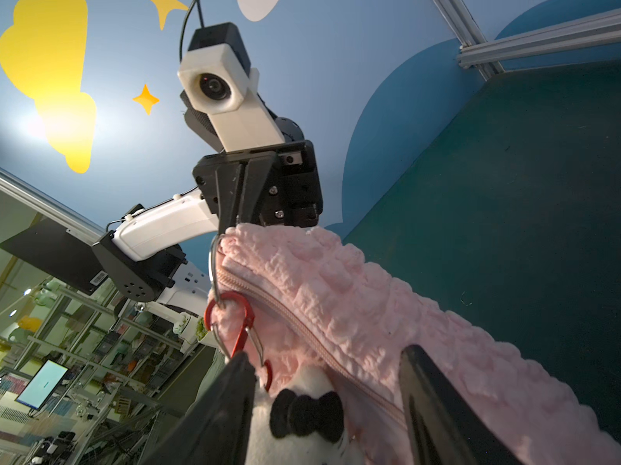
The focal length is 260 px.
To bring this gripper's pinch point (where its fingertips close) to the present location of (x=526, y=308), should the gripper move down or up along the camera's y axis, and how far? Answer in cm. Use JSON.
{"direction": "down", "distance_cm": 4.3}

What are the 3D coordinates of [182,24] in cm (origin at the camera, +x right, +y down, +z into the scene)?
(-29.4, -44.6, 59.0)

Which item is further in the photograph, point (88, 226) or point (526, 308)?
point (88, 226)

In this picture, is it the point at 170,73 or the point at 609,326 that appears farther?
the point at 170,73

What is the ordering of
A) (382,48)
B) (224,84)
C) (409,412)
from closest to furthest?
(409,412) < (224,84) < (382,48)

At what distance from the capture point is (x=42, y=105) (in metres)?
0.641

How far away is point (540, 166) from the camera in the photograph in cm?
41.6

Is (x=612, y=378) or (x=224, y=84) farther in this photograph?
(x=612, y=378)

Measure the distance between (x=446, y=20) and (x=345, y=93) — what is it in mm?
287

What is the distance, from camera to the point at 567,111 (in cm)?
42.8

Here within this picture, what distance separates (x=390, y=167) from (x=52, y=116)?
2.896 ft

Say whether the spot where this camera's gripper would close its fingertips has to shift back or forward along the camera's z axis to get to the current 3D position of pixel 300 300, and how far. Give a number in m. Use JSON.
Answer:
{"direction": "forward", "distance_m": 0.033}

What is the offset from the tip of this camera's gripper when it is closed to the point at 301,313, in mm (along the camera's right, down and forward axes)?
(-7, -10, 32)

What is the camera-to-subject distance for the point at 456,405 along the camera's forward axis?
6.4 centimetres

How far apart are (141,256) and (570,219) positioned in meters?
0.623

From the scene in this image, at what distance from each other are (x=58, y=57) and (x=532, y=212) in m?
1.008

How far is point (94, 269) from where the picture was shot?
79.5cm

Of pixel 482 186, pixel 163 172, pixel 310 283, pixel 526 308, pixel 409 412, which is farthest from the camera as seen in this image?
pixel 163 172

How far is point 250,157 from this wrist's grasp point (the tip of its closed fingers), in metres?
0.157

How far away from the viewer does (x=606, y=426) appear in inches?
9.11

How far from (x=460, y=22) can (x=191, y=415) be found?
2.711 feet

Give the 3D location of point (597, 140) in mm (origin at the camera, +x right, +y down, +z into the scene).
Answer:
(420, -125, 364)

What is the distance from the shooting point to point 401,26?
2.002ft

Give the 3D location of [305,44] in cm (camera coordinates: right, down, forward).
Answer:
(-1.1, -42.4, 61.4)

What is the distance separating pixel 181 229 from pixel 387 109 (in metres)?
0.580

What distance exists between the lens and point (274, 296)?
136mm

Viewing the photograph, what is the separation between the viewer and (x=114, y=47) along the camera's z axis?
0.602 metres
